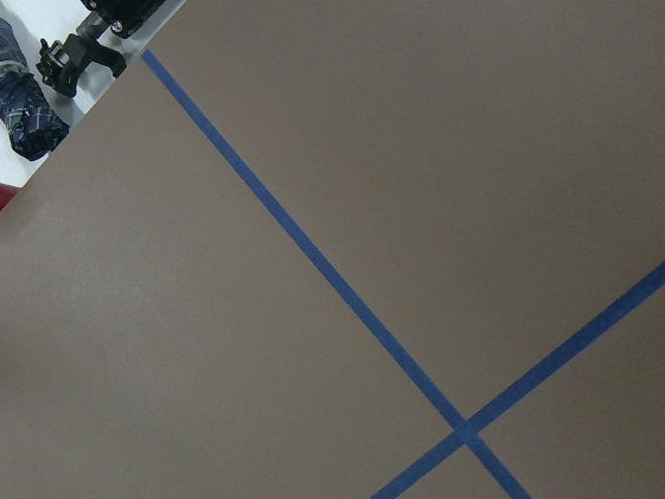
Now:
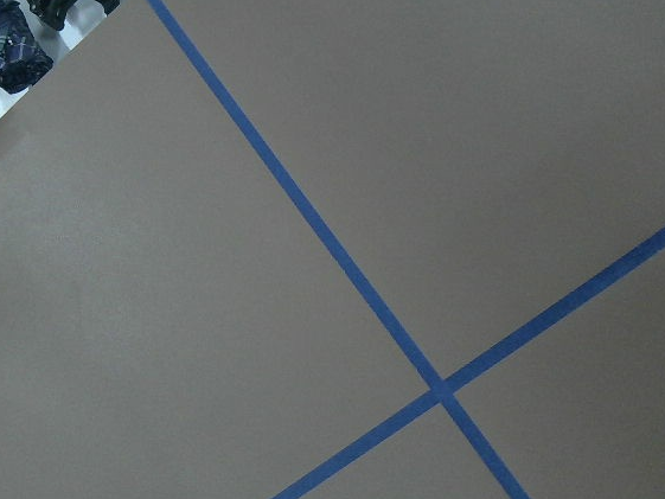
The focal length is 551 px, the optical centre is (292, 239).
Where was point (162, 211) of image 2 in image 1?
[177, 268]
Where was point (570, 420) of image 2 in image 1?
[600, 455]
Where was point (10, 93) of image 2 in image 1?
[31, 160]
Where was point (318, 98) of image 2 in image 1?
[318, 147]
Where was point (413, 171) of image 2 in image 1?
[417, 211]
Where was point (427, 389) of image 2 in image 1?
[451, 431]
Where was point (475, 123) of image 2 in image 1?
[475, 159]
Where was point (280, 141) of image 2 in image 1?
[284, 191]
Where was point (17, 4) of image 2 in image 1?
[31, 76]
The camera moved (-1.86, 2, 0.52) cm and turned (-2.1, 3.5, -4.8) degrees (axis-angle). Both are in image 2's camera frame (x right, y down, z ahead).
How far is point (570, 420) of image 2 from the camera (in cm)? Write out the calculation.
Same point in image 1: (600, 455)
Lens distortion: small
With the camera's turn undone = (600, 455) rotated by (2.1, -3.5, 4.8) degrees = (536, 448)
Shift in x = 536 - 570 = -34 px
Pixels from centre = 536 - 292 = 244 px
Depth = (focal length · move right - pixels from centre · move ahead) / shift = (551 · (-1.86) - 244 · 0.52) / (-34) = (-1024.86 - 126.88) / (-34) = -1151.74 / (-34) = 33.9 cm
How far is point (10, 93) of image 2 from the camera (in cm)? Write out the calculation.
Same point in image 1: (31, 160)
Lens distortion: small
With the camera's turn undone = (31, 160) rotated by (2.1, -3.5, 4.8) degrees = (-5, 113)
Shift in y = 113 - 93 = 20 px
Pixels from centre = 113 - 239 = -126 px
Depth = (focal length · move down - pixels from centre · move ahead) / shift = (551 · 2 - (-126) · 0.52) / 20 = (1102 - (-65.52)) / 20 = 1167.52 / 20 = 58.4 cm
